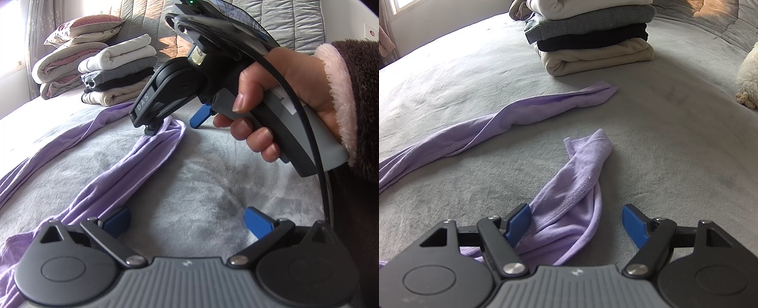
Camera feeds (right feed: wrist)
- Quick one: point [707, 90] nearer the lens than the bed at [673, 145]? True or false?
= false
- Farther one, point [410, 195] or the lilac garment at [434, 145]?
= lilac garment at [434, 145]
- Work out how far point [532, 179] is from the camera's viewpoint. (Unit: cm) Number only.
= 18.8
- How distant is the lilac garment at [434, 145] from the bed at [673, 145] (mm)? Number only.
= 277
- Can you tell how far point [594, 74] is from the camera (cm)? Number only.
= 32.0
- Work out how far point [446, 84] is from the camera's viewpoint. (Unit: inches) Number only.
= 15.6
